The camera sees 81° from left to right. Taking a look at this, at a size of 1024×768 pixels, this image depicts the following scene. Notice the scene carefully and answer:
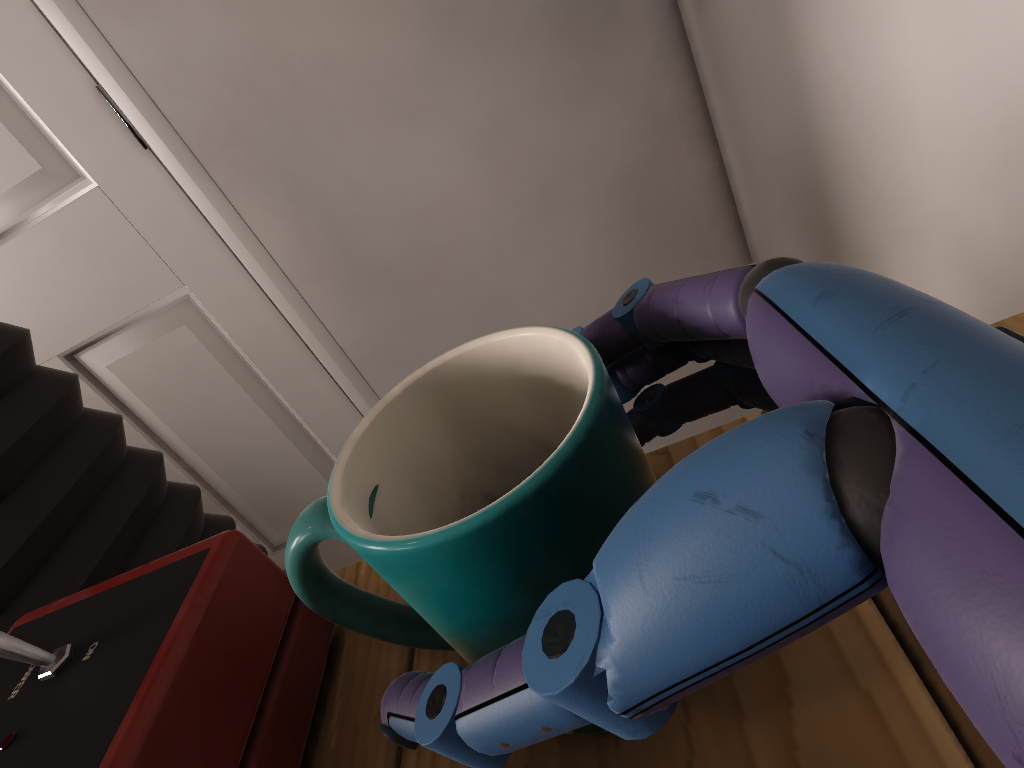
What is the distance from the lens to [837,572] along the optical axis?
3.05 inches

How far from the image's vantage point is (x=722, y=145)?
2.744ft

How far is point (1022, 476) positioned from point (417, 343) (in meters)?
0.988

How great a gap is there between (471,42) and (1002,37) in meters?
0.642

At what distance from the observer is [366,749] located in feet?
0.673

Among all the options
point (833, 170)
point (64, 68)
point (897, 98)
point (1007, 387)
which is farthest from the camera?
point (64, 68)

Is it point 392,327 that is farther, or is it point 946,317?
point 392,327

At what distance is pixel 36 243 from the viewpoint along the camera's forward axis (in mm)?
929

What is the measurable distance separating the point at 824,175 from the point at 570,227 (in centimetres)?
42.9

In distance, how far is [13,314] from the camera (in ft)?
3.262

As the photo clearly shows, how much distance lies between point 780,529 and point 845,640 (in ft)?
0.369

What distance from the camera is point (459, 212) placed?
90.0 centimetres

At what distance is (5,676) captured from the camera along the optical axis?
0.212m

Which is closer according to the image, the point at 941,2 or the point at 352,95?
the point at 941,2

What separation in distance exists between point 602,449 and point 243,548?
15.2 cm

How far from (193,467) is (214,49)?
77.6cm

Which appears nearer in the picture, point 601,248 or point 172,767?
point 172,767

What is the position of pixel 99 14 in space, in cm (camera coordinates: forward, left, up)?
(75.3, 51.8, 46.4)

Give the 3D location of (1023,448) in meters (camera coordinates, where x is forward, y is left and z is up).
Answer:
(0.063, -0.054, -0.007)

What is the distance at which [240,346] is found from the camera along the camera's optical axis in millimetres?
1036

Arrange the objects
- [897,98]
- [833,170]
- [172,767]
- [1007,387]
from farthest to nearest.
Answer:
[833,170] → [897,98] → [172,767] → [1007,387]

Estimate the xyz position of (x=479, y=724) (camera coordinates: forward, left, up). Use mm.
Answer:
(115, 6, -65)

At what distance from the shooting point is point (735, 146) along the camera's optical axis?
0.775m
